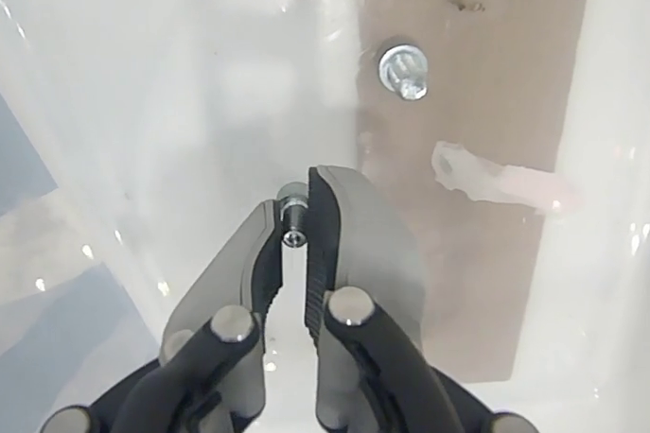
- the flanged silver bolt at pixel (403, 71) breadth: 1.3 cm
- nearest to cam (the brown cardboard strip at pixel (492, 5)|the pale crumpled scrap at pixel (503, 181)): the brown cardboard strip
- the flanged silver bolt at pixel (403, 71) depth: 12.1 cm
